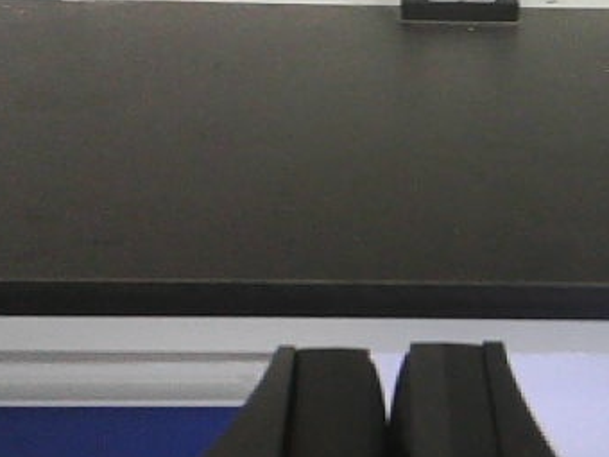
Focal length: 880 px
distance camera to the spot at x=149, y=217 = 582 millimetres
the spot at x=240, y=454 distance from viewpoint = 96 millimetres
depth to the spot at x=269, y=140 = 700 millimetres
the spot at x=219, y=45 observed depth = 954 millimetres
the spot at x=165, y=312 distance from viewpoint = 521 millimetres
the spot at x=394, y=108 depth estimate = 765 millimetres
